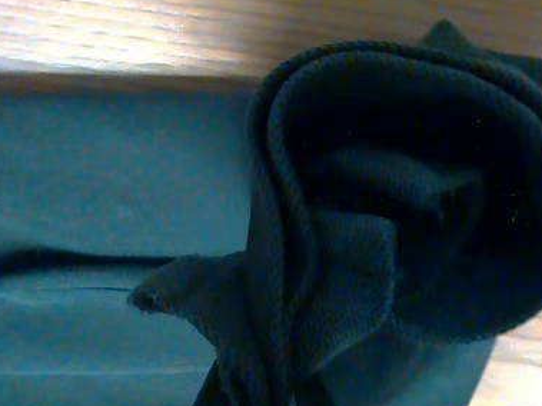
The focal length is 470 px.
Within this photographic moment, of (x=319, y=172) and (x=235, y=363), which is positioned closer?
(x=235, y=363)

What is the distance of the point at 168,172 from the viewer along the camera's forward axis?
0.143 meters

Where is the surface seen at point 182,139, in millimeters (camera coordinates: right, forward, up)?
(-27, 142, 19)

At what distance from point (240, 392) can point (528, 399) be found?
181 mm

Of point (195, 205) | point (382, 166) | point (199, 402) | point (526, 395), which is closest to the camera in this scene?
point (199, 402)

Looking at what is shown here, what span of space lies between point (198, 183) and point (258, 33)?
0.051 m

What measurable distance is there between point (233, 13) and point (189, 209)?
0.204ft

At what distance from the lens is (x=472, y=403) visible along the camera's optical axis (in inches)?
7.88

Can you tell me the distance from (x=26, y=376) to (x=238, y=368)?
0.120 m

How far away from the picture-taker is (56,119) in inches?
5.51

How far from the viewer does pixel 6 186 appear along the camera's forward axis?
0.458ft

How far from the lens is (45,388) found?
16.6 centimetres

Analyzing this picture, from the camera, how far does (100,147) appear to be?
140mm

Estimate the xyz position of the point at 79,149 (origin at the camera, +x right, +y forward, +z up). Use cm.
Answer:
(-5.8, 14.0, 1.6)

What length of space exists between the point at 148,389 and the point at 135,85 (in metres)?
0.113

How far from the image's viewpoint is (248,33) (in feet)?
0.484

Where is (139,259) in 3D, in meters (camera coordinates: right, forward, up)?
(-0.043, 0.150, -0.018)

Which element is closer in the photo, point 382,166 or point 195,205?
point 382,166

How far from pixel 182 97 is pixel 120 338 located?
0.085 meters

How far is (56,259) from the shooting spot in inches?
5.86

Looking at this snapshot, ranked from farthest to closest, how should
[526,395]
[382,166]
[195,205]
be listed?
[526,395] > [195,205] > [382,166]

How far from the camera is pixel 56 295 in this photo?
15.2 centimetres
